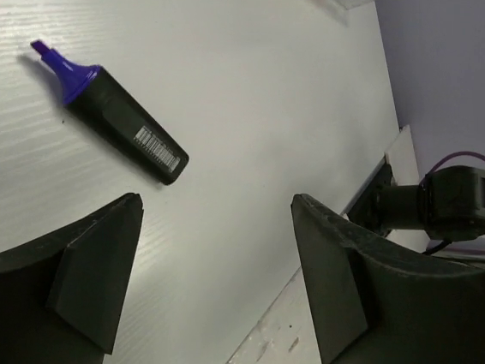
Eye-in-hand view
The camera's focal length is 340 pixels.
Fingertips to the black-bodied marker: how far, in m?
It's 0.075 m.

